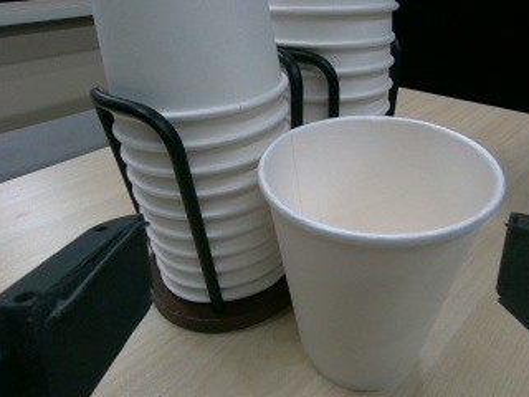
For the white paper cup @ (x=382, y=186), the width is 8 centimeters.
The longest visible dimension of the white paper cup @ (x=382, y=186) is 11 centimeters.
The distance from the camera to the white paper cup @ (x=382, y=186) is 18 centimeters.
